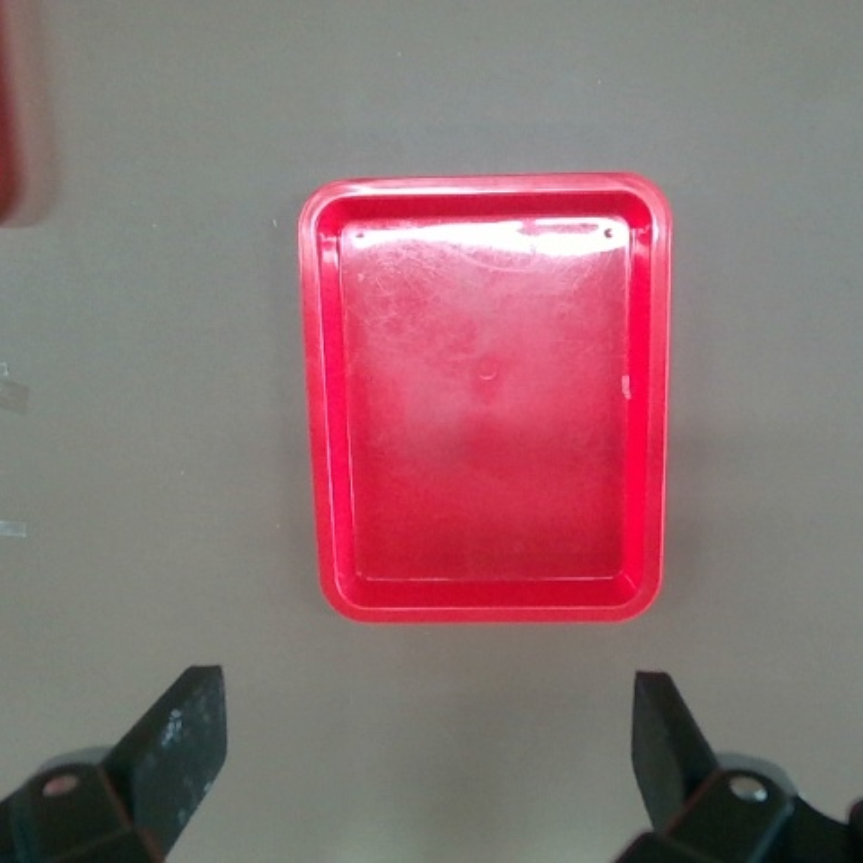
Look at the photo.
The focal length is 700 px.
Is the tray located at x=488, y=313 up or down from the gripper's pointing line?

up

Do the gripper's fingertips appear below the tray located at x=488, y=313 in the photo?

yes

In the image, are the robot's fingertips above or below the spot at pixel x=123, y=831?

above

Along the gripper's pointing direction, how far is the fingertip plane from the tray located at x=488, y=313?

37.9 centimeters

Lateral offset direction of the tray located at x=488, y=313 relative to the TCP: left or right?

right

